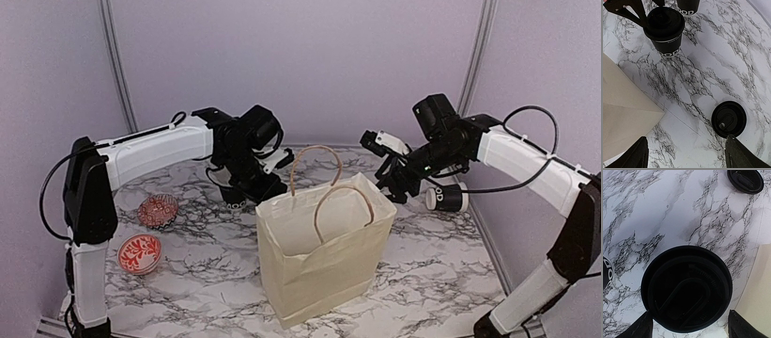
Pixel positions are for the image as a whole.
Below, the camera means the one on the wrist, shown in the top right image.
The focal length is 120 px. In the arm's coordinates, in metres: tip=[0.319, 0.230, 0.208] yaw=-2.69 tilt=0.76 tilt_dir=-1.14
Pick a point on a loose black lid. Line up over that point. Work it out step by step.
Loose black lid: at (728, 118)
Going straight down, the gripper lands at: (684, 127)
Offset right in the image ~ 0.106 m
Offset up in the image ~ 0.017 m
Image right, in the arm's axes = (cos(yaw), sin(yaw)) = (cos(-2.69), sin(-2.69)) = (-0.900, -0.436)
Image up, in the arm's axes = (-sin(yaw), cos(yaw)) = (0.436, -0.900)
Move = offset right * image right + offset up * image up = 0.106 * (-0.900, -0.436) + 0.017 * (0.436, -0.900) = (-0.088, -0.062) m
New position = tip + move = (0.319, 0.230) + (-0.088, -0.062) = (0.231, 0.168) m
Distance to move = sqrt((-0.088)**2 + (-0.062)**2) = 0.108 m
Lined up already (within 0.02 m)? 0.108 >= 0.02, so no
